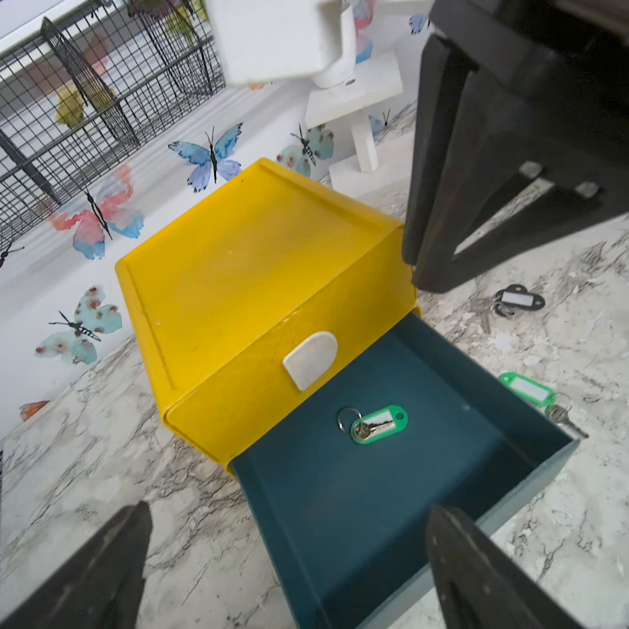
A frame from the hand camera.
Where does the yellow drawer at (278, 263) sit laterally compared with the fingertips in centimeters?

Left by 0.5 cm

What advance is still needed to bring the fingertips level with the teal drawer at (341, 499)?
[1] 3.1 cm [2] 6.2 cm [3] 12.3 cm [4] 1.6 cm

3

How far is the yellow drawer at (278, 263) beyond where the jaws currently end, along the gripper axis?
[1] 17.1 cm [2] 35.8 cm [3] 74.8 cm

1

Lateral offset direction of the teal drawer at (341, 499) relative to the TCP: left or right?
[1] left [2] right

2

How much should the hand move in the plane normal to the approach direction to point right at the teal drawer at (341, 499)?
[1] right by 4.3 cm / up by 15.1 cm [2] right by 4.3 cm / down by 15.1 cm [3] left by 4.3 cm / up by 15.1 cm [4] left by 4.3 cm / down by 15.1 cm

2

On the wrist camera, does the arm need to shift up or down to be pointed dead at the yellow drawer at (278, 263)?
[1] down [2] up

2

